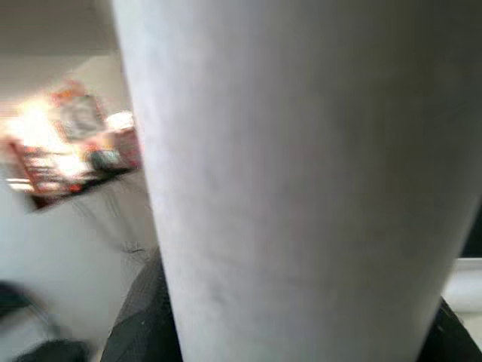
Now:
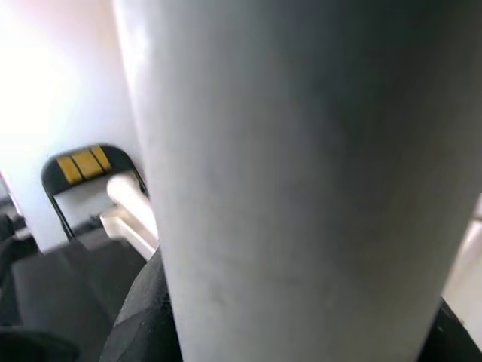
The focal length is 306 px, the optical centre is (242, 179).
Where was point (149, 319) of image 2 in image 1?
on the gripper
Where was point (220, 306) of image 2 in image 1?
moved
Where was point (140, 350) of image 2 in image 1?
on the gripper
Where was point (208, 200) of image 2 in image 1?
moved
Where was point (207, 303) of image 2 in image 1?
moved
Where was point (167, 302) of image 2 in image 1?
on the gripper
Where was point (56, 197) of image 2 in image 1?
out of view
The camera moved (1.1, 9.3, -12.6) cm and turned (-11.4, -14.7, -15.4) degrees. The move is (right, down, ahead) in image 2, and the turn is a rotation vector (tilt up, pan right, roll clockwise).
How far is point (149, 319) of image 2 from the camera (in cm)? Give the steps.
Match in image 1: it moves with the camera, so can't triangulate
Depth: about 6.5 cm
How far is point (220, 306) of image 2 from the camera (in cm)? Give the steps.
Match in image 1: it moved, so can't triangulate
Depth: about 5.8 cm
